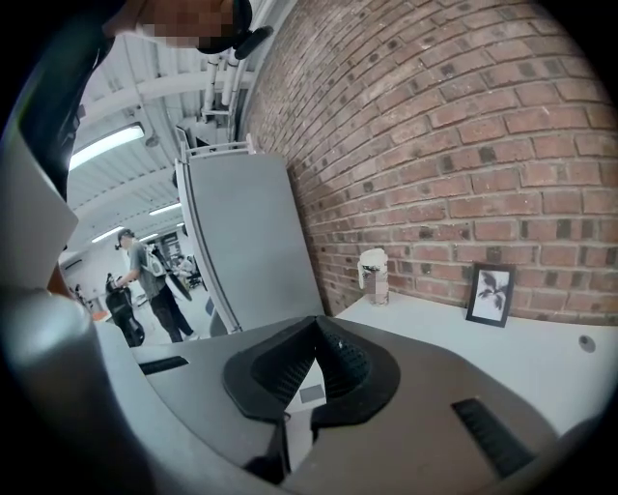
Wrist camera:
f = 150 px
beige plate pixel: not visible
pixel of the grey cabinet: (242, 243)
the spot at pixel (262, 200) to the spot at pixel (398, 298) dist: 72.2 cm
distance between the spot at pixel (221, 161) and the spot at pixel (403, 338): 81.9 cm
